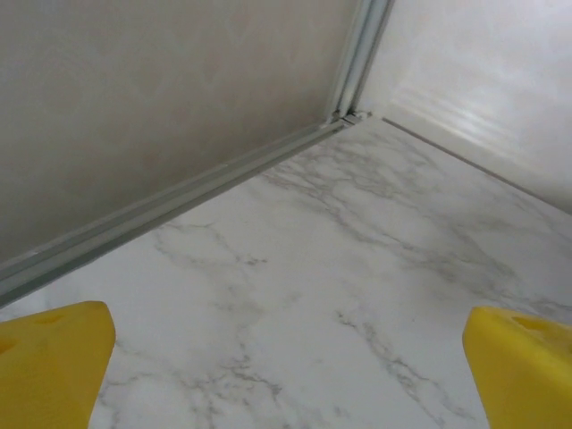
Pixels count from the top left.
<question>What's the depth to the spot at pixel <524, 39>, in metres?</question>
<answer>Around 0.400 m.</answer>
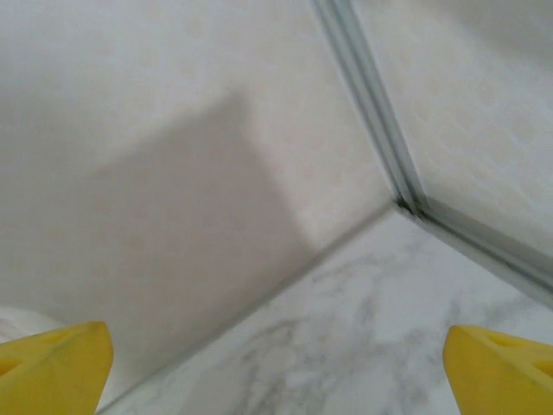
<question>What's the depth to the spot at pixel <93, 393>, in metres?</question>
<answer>Around 0.086 m.</answer>
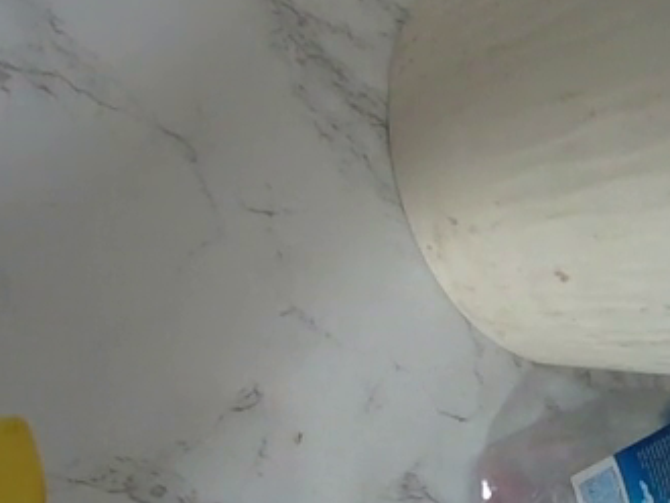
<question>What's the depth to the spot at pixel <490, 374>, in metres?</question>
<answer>Around 0.371 m.</answer>
